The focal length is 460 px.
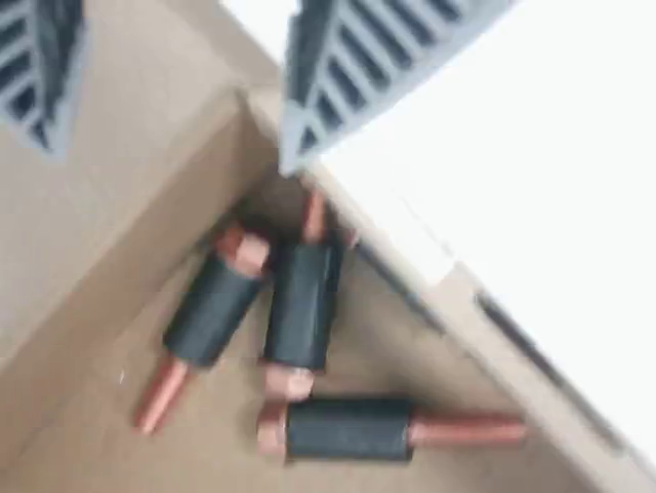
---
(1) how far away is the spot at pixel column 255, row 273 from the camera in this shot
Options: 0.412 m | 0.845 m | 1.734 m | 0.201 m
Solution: 0.201 m
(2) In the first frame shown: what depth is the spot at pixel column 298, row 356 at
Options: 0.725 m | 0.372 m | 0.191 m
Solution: 0.191 m
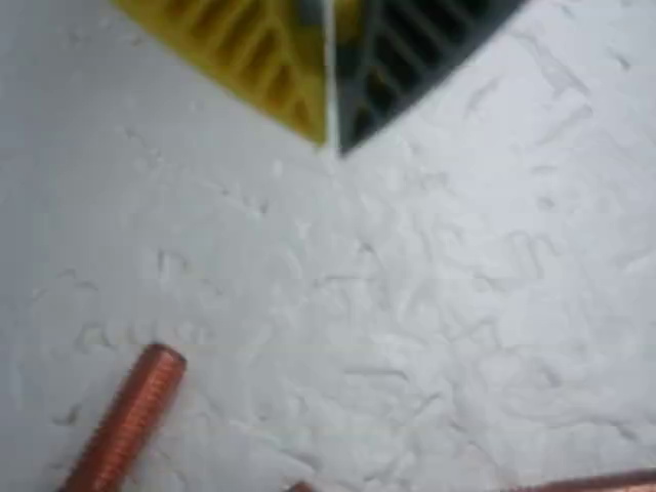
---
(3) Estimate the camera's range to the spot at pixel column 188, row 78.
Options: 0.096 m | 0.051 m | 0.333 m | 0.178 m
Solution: 0.178 m
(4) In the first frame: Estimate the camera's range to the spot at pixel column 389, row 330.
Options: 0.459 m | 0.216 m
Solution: 0.216 m
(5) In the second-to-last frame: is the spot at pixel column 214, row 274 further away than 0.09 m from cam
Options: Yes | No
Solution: Yes
